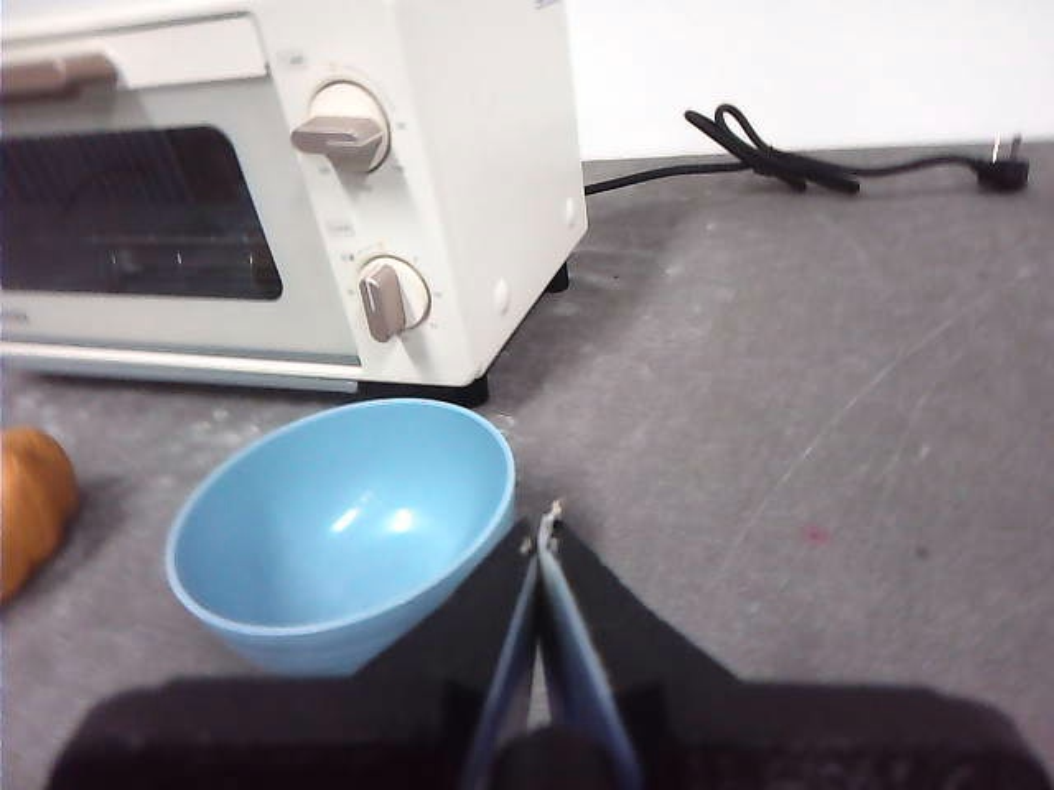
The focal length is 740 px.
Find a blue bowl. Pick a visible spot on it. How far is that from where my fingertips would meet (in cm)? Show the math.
Where the fingertips would meet: at (539, 535), depth ~ 13.4 cm
Blue bowl: at (331, 535), depth ~ 31.5 cm
Forward = object depth - fingertip depth = 31.5 - 13.4 = 18.1 cm
Right of the fingertips ~ -8.8 cm
Down from the fingertips ~ 3.5 cm
Distance = sqrt(forward**2 + right**2 + down**2) = sqrt(18.1**2 + (-8.8)**2 + 3.5**2) = 20.4 cm
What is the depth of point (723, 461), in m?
0.336
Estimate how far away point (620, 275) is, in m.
0.524
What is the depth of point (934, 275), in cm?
45.7
